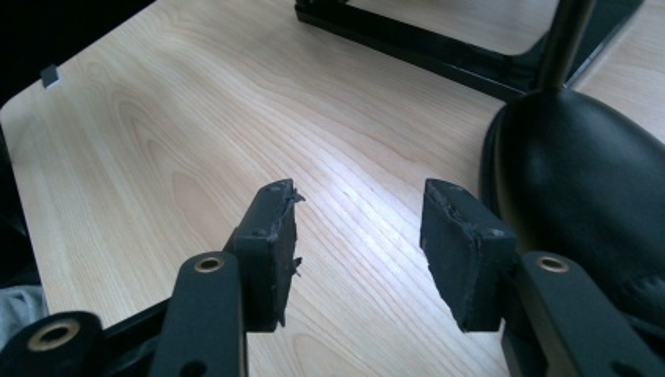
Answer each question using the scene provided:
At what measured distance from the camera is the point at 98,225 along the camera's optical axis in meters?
0.28

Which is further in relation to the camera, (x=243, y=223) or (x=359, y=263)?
(x=359, y=263)

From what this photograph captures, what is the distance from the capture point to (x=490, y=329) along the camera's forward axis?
0.251 feet

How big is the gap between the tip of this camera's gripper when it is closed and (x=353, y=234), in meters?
0.10

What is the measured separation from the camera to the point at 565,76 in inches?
8.11

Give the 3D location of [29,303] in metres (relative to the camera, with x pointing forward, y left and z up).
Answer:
(0.260, 0.232, -0.088)

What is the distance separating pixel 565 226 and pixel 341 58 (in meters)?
0.24

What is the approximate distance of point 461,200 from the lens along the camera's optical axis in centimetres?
8.7

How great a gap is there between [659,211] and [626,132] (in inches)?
1.76

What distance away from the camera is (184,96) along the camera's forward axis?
0.34m

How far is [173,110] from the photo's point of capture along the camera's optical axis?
1.082ft

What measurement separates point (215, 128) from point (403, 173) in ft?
0.57

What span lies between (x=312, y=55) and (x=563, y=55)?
201 millimetres

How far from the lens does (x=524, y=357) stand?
0.206ft

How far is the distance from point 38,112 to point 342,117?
1.248ft

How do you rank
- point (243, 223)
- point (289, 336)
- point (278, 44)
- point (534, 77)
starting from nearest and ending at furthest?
1. point (243, 223)
2. point (289, 336)
3. point (534, 77)
4. point (278, 44)

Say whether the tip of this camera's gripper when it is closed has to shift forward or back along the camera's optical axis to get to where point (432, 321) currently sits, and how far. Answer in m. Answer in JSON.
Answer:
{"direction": "forward", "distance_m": 0.063}

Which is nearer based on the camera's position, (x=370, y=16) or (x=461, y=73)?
(x=461, y=73)

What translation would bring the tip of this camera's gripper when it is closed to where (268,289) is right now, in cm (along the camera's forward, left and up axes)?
(-3.8, 2.3, -1.4)

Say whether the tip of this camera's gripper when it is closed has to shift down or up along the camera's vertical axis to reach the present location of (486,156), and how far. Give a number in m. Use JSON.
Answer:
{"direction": "up", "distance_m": 0.026}

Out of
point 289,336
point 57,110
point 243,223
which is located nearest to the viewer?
point 243,223

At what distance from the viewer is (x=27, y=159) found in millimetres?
354

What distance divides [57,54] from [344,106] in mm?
504

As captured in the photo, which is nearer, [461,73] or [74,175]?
[461,73]

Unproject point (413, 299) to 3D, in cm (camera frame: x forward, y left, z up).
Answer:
(18.3, -4.4, -5.9)

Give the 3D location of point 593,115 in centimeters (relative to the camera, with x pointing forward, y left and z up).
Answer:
(15.4, -12.0, 3.4)

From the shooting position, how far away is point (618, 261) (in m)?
0.10
